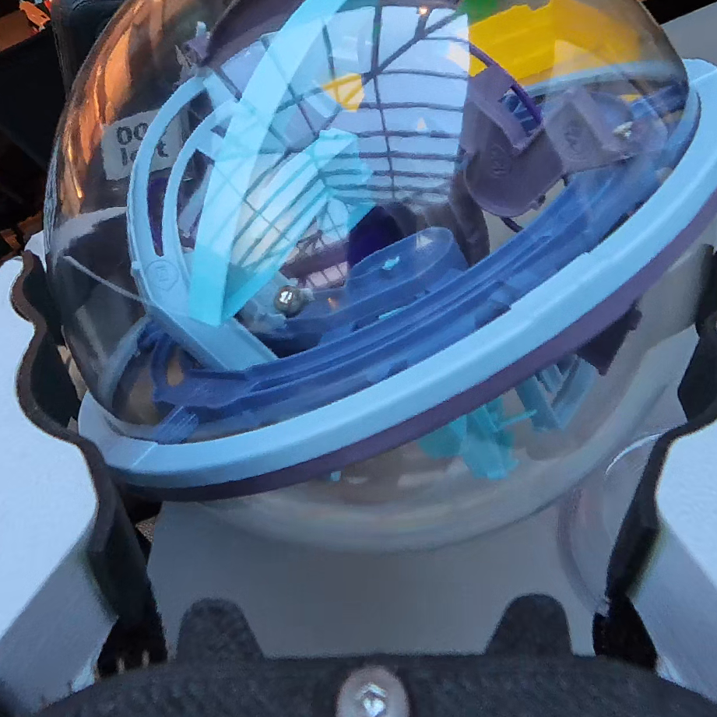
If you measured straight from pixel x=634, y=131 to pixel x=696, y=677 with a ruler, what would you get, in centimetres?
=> 8.0 cm
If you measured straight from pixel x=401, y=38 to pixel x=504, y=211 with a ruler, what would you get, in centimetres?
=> 3.7 cm
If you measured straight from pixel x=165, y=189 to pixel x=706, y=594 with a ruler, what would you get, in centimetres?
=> 9.9 cm
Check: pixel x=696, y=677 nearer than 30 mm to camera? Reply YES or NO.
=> NO
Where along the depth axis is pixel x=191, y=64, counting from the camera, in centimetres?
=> 11.2 cm
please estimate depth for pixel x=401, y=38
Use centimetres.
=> 10.4 cm
